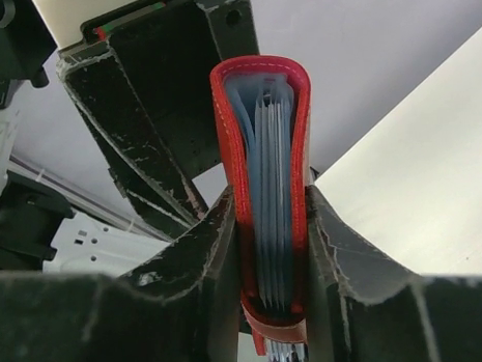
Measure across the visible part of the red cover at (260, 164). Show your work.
True span ≈ 7.8 cm
Edges: (260, 56), (260, 334)
Apparent span = 334 - 56 = 278 px
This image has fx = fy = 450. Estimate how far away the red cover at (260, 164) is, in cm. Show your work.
Depth = focal length × true span / apparent span = 450 × 7.8 / 278 = 12.6 cm
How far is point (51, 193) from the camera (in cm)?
45.0
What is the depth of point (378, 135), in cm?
69.6
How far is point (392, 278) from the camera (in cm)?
7.4
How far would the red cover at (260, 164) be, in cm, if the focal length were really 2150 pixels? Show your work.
Depth = focal length × true span / apparent span = 2150 × 7.8 / 278 = 60.3 cm
